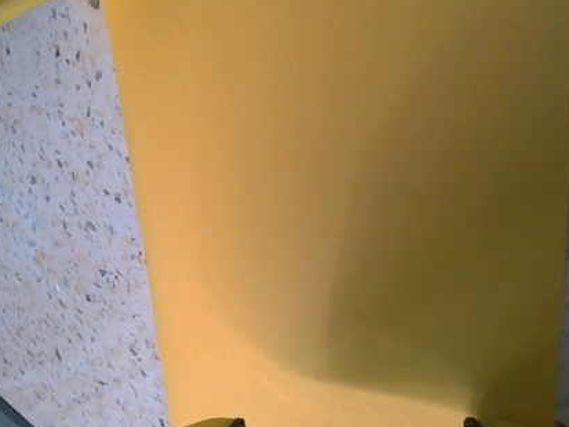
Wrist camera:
For this image, determine the depth of point <557, 203>.
Around 6.9 centimetres
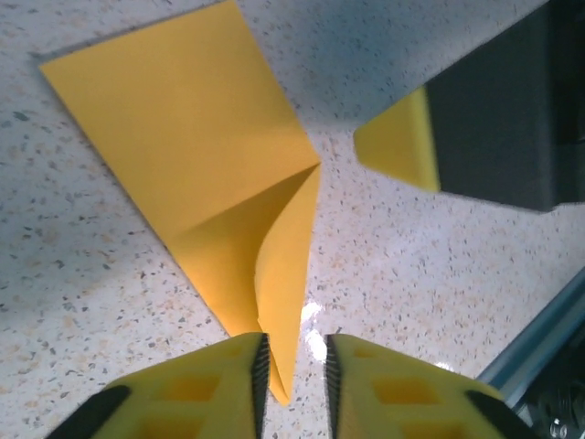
For this image, determine the depth of point <490, 240>.
Around 27.9 centimetres
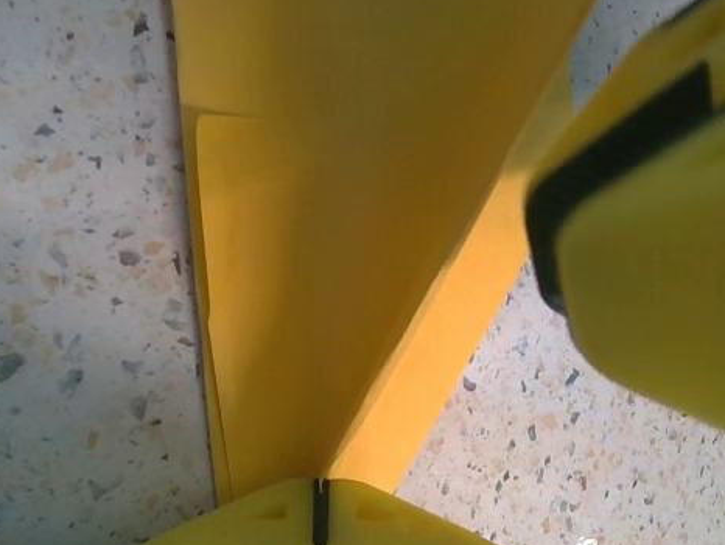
For this image, determine the depth of point <455, 402>.
Around 11.7 centimetres
